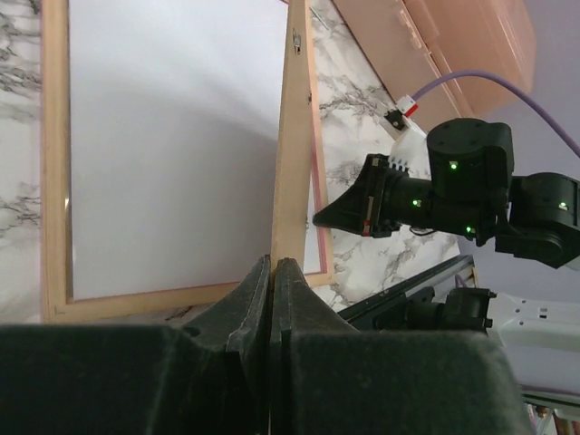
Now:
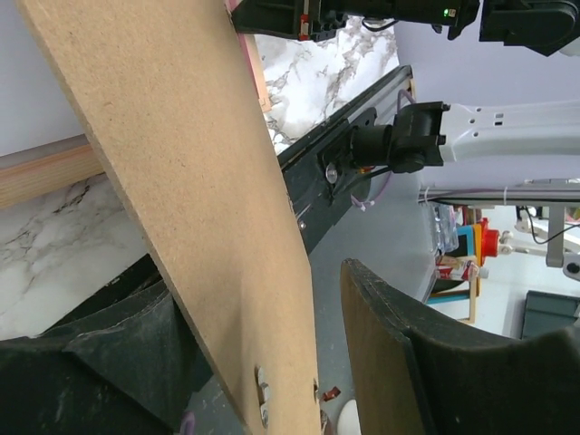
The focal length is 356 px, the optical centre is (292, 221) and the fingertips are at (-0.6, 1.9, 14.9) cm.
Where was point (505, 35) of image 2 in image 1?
[512, 250]
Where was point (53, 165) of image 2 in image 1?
[169, 294]
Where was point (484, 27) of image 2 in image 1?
[498, 243]
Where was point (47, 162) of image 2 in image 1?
[166, 292]
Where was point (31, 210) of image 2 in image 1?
[152, 316]
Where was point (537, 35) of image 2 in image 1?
[537, 254]
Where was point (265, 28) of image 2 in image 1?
[339, 225]
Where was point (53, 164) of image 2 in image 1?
[170, 294]
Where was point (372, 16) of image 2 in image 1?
[417, 226]
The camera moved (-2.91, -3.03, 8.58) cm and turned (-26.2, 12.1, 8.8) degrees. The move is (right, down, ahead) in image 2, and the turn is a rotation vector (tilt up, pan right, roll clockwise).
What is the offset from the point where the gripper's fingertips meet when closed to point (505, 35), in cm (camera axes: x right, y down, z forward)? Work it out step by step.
Match in image 1: (512, 250)
Lens distortion: small
With the camera's turn undone = (512, 250) rotated by (26.2, -12.1, -8.8) degrees = (421, 57)
Disparity in x = 421 − 505 = -84 px
Pixels from centre = 421 − 292 = 129 px
Depth = (focal length × move right − pixels from centre × move ahead) / disparity = (356 × (-2.91) − 129 × 8.58) / (-84) = (-1035.96 − 1106.82) / (-84) = -2142.78 / (-84) = 25.5 cm
Right of the camera ≈ 15.4 cm
Down from the camera ≈ -13.5 cm
Offset = (right, down, depth) − fingertips = (15.4, -13.5, 25.5) − (-0.6, 1.9, 14.9) = (16.0, -15.4, 10.6) cm
Between the fingers? no
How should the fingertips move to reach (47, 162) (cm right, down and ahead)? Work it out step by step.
Match in image 1: (166, 292)
Lens distortion: too large to triangulate
Estimated depth ≈ 22.8 cm
Right of the camera ≈ -15.9 cm
Down from the camera ≈ -3.8 cm
Offset = (right, down, depth) − fingertips = (-15.9, -3.8, 22.8) − (-0.6, 1.9, 14.9) = (-15.3, -5.7, 7.9) cm
Between the fingers? no
